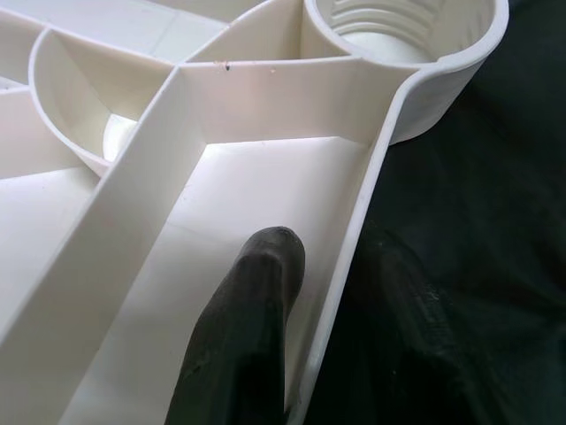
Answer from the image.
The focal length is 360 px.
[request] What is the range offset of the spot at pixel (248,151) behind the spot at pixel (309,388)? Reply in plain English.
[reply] The additional distance from the camera to the spot at pixel (248,151), beyond the spot at pixel (309,388), is 6.8 cm.
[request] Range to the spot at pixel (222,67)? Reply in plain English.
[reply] Looking through the camera, the spot at pixel (222,67) is about 10.9 cm away.
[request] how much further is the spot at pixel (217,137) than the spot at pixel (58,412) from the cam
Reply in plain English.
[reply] The extra depth of the spot at pixel (217,137) over the spot at pixel (58,412) is 4.0 cm.
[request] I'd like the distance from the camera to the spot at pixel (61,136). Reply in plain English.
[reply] Looking through the camera, the spot at pixel (61,136) is about 11.3 cm away.
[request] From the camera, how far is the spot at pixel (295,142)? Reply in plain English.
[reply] In this image, the depth of the spot at pixel (295,142) is roughly 13.3 cm.
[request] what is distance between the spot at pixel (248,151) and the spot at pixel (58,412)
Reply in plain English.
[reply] The real-world distance between the spot at pixel (248,151) and the spot at pixel (58,412) is approximately 9.8 cm.
